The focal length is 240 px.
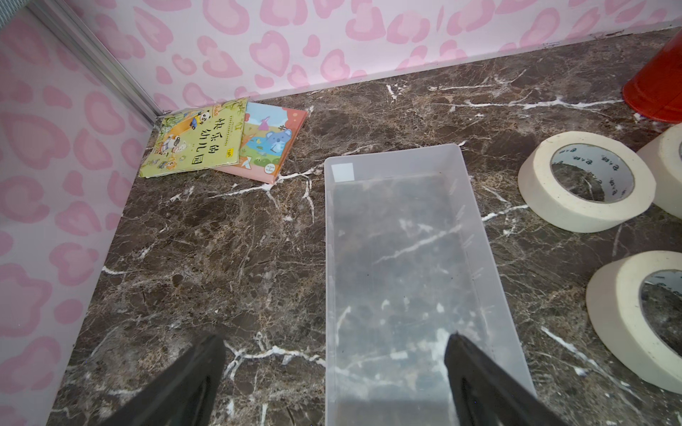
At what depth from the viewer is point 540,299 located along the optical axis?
26.4 cm

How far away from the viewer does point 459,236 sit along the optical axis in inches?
11.88

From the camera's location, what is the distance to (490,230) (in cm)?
30.3

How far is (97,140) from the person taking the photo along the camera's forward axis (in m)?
0.420

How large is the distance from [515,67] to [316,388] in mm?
556

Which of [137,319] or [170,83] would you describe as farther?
[170,83]

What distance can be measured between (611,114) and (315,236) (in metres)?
0.463

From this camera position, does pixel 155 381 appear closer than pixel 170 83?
Yes

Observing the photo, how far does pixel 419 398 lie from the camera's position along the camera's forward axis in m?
0.239

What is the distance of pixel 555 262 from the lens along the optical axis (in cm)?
27.8

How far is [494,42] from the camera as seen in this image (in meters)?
0.450

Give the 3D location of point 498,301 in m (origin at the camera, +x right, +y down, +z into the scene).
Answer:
(0.156, 0.080, 0.226)

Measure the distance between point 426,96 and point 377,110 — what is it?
0.286 feet

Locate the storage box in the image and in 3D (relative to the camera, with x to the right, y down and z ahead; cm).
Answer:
[393,157], at (7.7, -6.7, 31.4)

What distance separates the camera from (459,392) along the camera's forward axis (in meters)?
0.087

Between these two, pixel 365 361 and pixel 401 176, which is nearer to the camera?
pixel 365 361

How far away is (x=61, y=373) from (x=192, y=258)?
224 mm

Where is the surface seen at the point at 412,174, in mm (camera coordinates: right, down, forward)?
(113, -51, 346)
